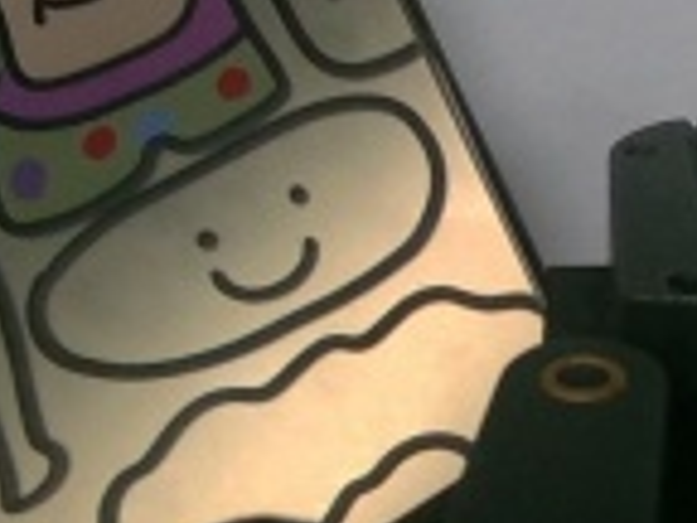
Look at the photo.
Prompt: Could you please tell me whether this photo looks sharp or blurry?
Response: The photo looks rather blurry and low in resolution.

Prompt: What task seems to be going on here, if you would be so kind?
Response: A gripper seems to be holding or reaching for a flat item with cartoon drawings on it, though the exact task isn't clear.

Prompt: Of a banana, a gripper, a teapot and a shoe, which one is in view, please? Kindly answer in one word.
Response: Gripper

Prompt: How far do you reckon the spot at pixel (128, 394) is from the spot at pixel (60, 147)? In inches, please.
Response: 1.1 inches

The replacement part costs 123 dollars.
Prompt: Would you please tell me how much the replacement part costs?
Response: The replacement part costs 123 dollars.

